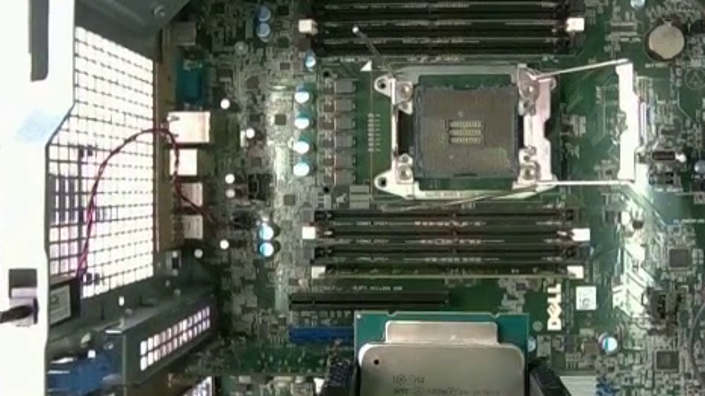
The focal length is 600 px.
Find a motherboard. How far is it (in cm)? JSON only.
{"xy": [460, 142], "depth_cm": 34.1}
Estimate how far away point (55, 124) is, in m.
0.204
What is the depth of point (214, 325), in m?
0.337
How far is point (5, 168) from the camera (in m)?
0.195
